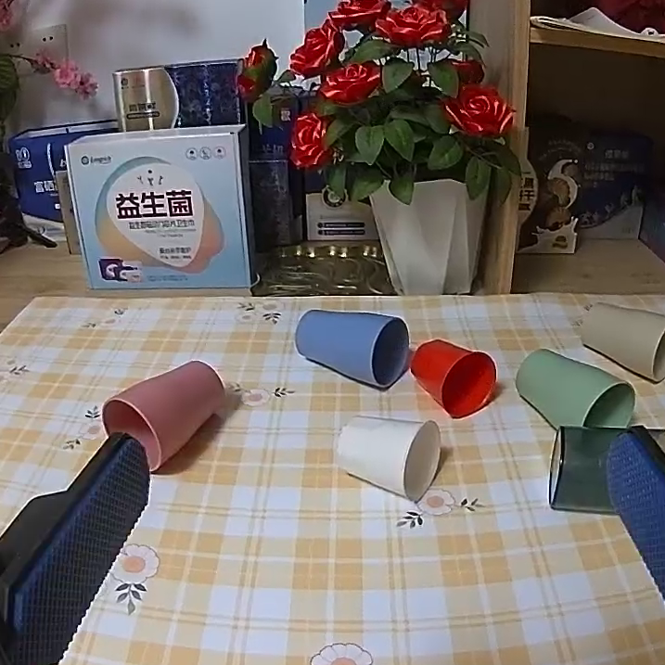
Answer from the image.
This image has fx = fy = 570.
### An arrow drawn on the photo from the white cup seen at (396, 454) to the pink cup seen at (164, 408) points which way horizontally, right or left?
Left

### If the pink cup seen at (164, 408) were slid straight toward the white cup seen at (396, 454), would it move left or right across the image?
Right

